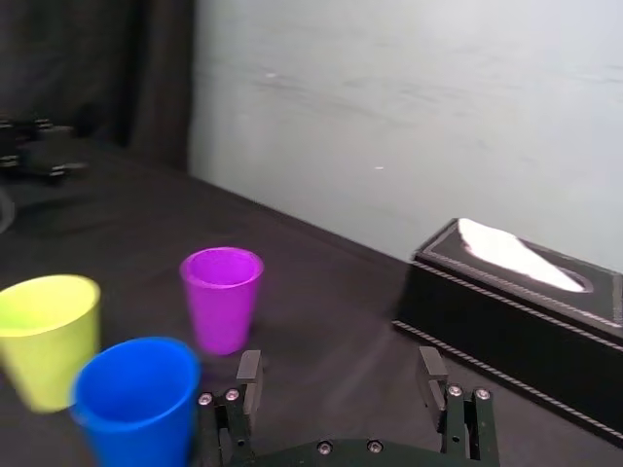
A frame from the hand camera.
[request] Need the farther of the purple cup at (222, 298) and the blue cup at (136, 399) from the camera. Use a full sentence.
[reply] Out of the purple cup at (222, 298) and the blue cup at (136, 399), the one further from the camera is the purple cup.
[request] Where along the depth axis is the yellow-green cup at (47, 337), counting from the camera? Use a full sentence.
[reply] The distance from the camera to the yellow-green cup at (47, 337) is 9.3 inches.
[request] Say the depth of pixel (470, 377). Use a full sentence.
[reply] Pixel (470, 377) lies at roughly 14.1 inches from the camera.
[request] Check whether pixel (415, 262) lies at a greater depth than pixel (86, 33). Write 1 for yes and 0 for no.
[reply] 0
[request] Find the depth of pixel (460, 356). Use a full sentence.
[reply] Pixel (460, 356) sits 14.5 inches from the camera.
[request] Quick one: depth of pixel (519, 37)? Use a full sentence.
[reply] Pixel (519, 37) is at a depth of 23.3 inches.
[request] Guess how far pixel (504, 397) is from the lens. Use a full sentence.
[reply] The estimated depth of pixel (504, 397) from the camera is 13.4 inches.
